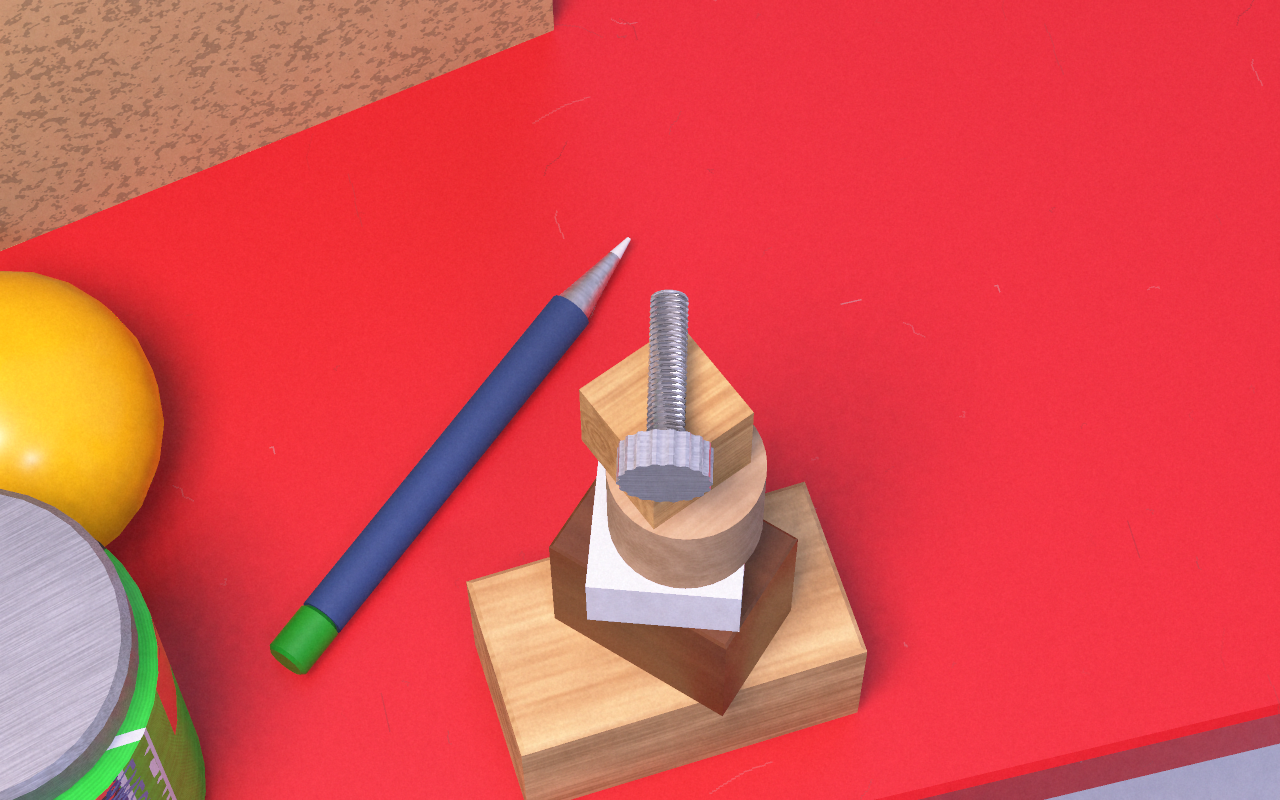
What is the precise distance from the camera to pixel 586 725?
30.37 inches

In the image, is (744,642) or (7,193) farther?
(7,193)

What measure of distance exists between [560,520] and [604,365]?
45 millimetres

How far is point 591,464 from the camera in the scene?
0.848 metres

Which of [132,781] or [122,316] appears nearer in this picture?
[132,781]

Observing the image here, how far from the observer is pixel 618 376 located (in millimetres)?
678

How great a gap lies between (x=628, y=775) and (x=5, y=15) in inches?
9.25

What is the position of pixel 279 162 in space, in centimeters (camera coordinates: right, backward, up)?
(-9.6, -88.6, 6.3)

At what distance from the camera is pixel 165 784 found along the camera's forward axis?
756 mm

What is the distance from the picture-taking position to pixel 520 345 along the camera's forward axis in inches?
33.49

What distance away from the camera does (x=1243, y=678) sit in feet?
2.701

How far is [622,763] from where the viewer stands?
79.7cm

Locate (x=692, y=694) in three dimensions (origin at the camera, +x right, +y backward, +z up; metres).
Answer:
(0.012, -0.771, -0.068)

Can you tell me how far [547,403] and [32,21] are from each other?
6.48 inches

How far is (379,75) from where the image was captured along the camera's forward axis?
0.883m

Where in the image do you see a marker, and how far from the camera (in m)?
(441, 470), 0.836 m

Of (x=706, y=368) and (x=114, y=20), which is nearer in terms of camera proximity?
(x=706, y=368)

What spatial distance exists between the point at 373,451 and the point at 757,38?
15.8 cm
